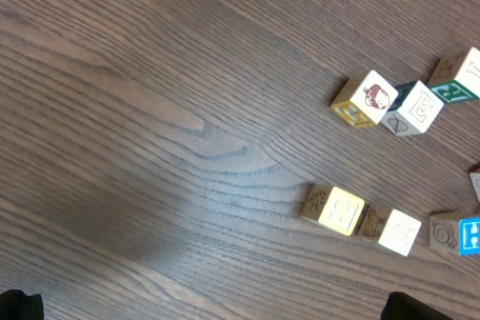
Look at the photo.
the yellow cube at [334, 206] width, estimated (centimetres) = 4.1
